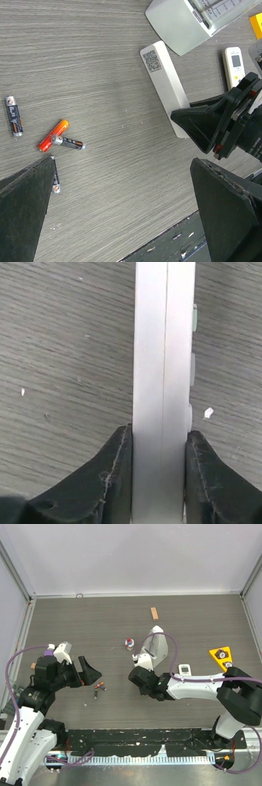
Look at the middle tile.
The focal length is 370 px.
Could you estimate how far the remote control near (165, 318) is from the camera (centimeters)?
12.0 centimeters.
Distance of the spot at pixel (231, 349) from the lens (centimeters)?
15.6 centimeters.
What is the Euclidean distance between the spot at pixel (106, 337) and the remote control near (165, 318) (centimeters)?
4.4 centimeters.
Find the distance between the spot at pixel (73, 300) and the spot at pixel (128, 316). (in centimeters)
2.4 centimeters.
How far is the spot at pixel (149, 309) from the spot at pixel (231, 349) (centimeters)?
5.2 centimeters.
